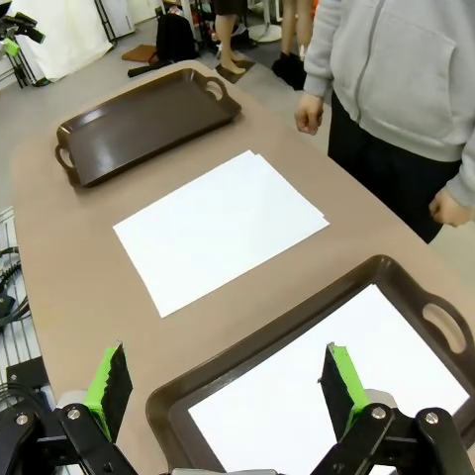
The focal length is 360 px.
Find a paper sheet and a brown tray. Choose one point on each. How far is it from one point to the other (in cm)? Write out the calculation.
Paper sheet: pixel (237, 217), depth ≈ 58.4 cm
Brown tray: pixel (177, 108), depth ≈ 79.4 cm
Gap across the image ≈ 30.8 cm
Depth gap = 79.4 - 58.4 = 21.0 cm
Total distance = sqrt(gap across the image^2 + depth gap^2) = sqrt(30.8^2 + 21.0^2) = 37.3 cm
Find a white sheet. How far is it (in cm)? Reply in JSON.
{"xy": [267, 421], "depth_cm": 39.2}
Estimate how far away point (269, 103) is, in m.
2.253
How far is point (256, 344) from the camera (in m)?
0.441
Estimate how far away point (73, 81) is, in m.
2.991
